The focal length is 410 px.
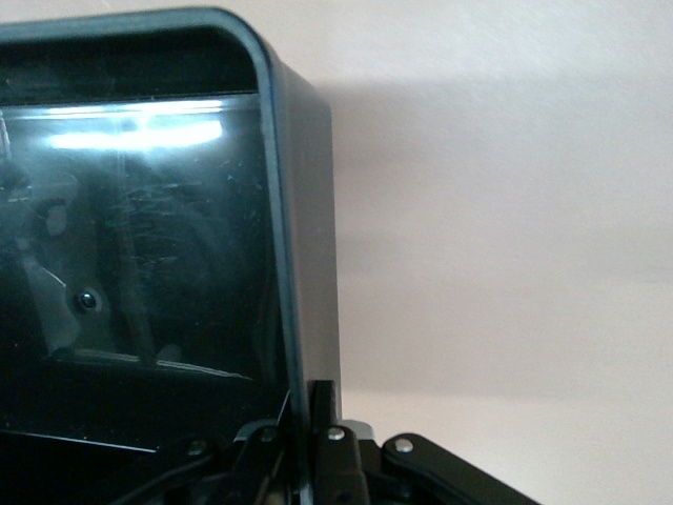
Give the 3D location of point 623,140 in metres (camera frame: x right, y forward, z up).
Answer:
(0.189, 0.269, 0.076)

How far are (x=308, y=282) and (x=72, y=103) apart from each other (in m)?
0.184

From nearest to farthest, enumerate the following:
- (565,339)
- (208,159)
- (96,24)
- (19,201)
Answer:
1. (96,24)
2. (208,159)
3. (19,201)
4. (565,339)

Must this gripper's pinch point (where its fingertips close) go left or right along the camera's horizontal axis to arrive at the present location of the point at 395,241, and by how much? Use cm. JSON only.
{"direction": "right", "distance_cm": 5.5}

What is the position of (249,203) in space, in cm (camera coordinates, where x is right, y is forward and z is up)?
(-5.0, 23.0, 2.9)

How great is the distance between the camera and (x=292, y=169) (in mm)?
105

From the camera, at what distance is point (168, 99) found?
0.210 metres

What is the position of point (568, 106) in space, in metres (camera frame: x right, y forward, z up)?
(0.151, 0.265, 0.097)

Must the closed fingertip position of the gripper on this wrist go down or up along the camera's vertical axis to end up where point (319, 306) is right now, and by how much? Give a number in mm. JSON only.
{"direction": "up", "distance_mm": 40}

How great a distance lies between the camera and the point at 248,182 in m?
0.225

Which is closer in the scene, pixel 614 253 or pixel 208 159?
pixel 208 159

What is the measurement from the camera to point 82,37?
9.6 cm

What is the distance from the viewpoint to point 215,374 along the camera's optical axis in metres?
0.283

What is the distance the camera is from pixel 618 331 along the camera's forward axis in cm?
32.3

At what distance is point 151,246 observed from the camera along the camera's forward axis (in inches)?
9.83

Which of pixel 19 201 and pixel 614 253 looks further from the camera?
pixel 614 253

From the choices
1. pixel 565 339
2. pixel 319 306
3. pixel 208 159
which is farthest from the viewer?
pixel 565 339

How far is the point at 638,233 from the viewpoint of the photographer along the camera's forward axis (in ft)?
0.954

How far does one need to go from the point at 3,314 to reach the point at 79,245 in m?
0.077

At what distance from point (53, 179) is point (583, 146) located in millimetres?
339

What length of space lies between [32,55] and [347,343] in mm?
291

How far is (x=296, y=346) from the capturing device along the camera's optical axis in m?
0.121

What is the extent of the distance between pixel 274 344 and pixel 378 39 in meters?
0.210

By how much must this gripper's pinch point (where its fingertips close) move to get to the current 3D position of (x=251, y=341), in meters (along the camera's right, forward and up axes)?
(-0.047, 0.104, 0.002)

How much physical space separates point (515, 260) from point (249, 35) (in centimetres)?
27.5

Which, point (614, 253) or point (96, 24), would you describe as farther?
point (614, 253)

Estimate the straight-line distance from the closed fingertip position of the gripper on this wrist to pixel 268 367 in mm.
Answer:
114
